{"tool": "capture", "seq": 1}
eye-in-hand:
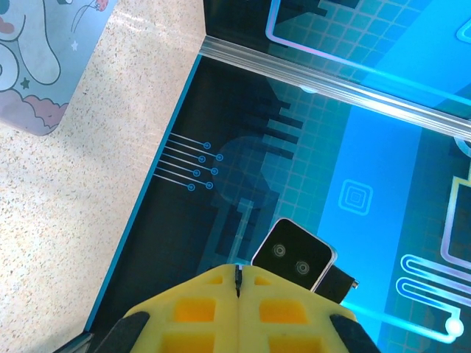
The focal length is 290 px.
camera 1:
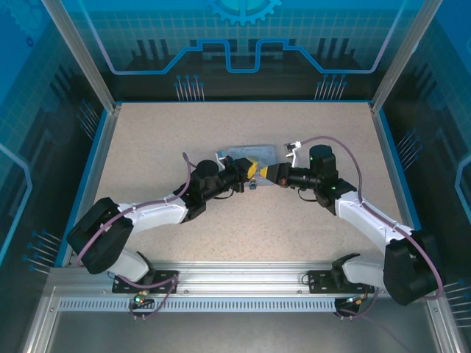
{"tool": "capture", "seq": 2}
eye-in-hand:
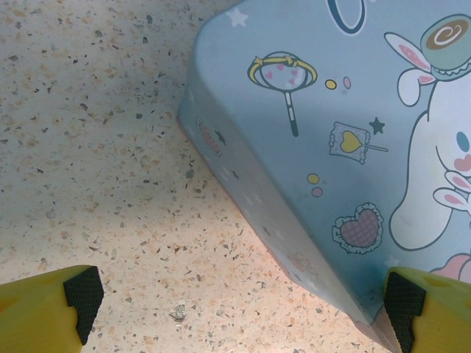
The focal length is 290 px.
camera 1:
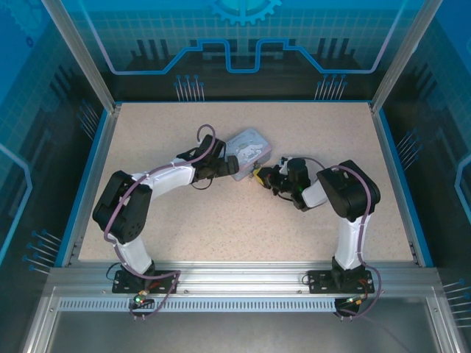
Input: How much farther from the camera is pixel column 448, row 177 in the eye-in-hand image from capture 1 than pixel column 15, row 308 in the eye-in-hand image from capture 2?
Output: 25.4 inches
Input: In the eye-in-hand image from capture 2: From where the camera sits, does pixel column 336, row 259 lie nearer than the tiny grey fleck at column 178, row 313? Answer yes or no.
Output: yes
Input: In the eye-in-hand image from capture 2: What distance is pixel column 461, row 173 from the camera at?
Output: around 4.2 inches
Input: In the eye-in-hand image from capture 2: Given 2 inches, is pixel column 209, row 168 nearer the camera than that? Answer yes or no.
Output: no
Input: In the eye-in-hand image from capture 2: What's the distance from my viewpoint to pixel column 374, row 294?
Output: around 3.7 inches
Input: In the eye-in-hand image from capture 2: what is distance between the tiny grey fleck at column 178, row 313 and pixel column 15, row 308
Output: around 3.6 inches
